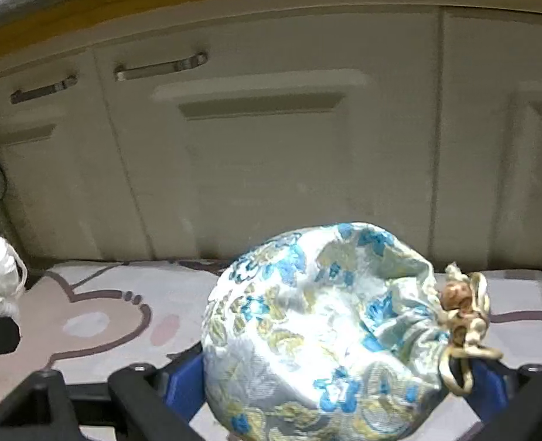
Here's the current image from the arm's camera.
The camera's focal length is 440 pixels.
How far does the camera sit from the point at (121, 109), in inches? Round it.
Depth: 18 in.
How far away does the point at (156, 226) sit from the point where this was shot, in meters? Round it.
The depth is 0.53 m.
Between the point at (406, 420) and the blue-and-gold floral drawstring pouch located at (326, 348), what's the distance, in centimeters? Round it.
3 cm
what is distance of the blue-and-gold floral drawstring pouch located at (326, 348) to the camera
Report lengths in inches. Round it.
Maybe 4 in.
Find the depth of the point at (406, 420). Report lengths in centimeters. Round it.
Its depth is about 10 cm.
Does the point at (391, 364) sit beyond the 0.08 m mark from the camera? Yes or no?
yes
